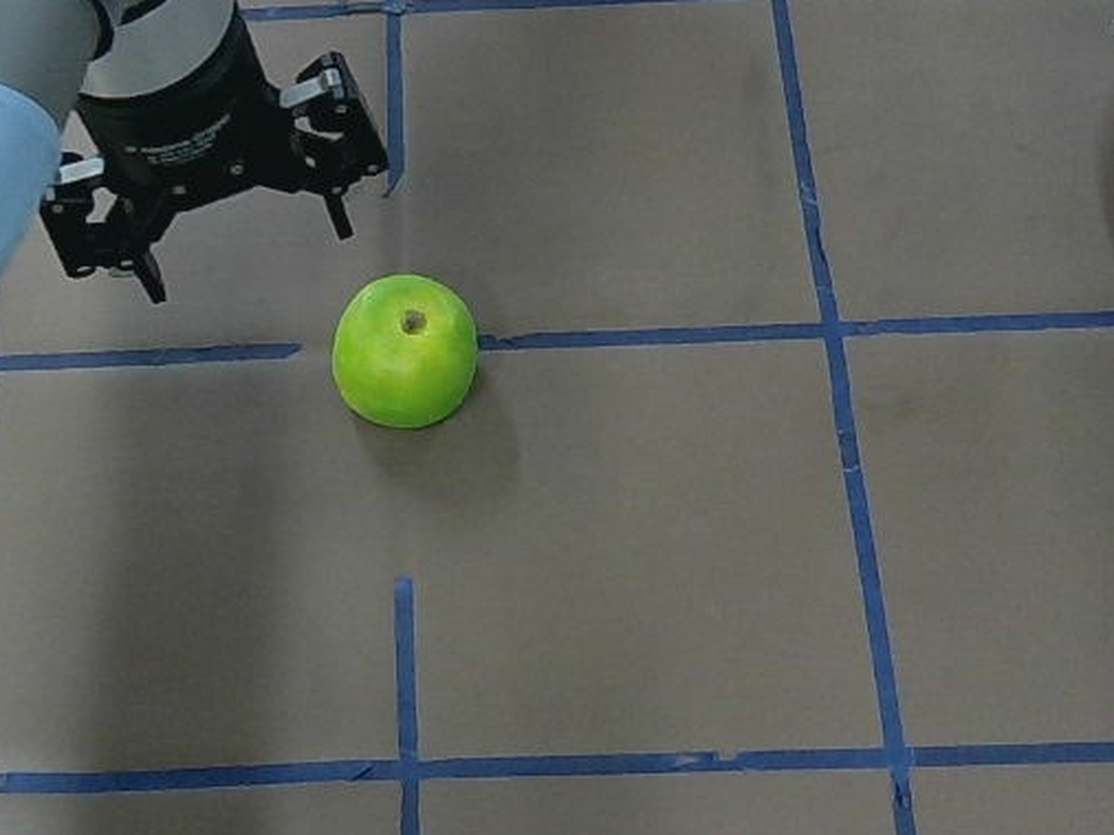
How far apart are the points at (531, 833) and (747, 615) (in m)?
0.16
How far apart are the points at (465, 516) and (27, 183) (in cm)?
45.0
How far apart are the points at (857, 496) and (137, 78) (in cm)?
48.0
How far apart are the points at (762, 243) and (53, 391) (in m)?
0.42
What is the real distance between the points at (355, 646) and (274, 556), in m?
0.07
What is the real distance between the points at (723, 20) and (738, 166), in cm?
10.4
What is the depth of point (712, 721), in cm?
78.9
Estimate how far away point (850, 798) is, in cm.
76.9
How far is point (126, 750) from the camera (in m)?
0.80
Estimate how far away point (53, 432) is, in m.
0.87
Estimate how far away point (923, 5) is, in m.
0.96
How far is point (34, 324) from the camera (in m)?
0.90
